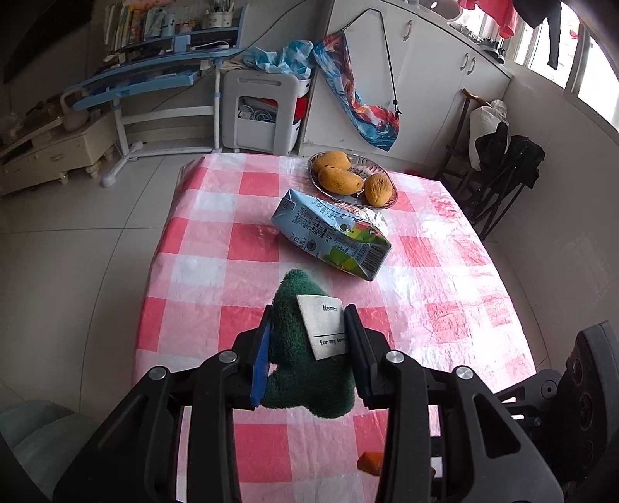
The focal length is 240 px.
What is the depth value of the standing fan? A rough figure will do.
No standing fan visible
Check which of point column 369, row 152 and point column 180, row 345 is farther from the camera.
Point column 369, row 152
